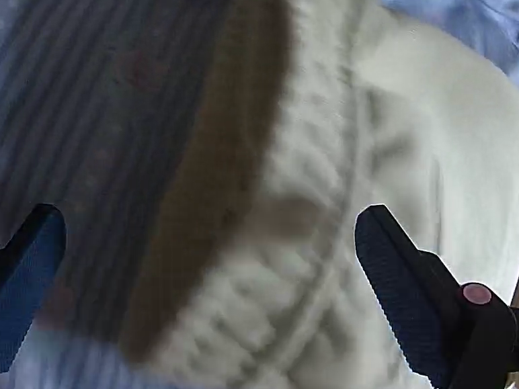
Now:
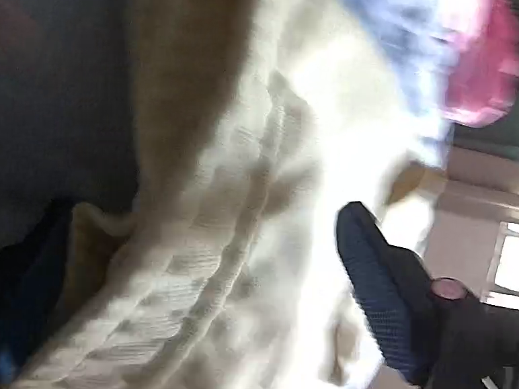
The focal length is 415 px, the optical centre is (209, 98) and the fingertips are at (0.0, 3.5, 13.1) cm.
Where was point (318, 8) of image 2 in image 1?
[380, 23]
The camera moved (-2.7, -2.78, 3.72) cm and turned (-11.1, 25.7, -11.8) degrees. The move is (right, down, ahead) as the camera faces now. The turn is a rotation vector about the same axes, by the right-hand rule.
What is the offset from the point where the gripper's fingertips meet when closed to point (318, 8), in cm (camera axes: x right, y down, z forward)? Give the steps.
Same point in image 1: (380, 23)
Lens distortion: too large to triangulate
Estimated depth ~ 11.7 cm
Right of the camera ~ 3.2 cm
Down from the camera ~ -2.7 cm
Offset = (right, down, depth) - fingertips = (3.2, -2.7, 11.7) - (0.0, 3.5, 13.1) = (3.2, -6.2, -1.4) cm
Between the fingers? no
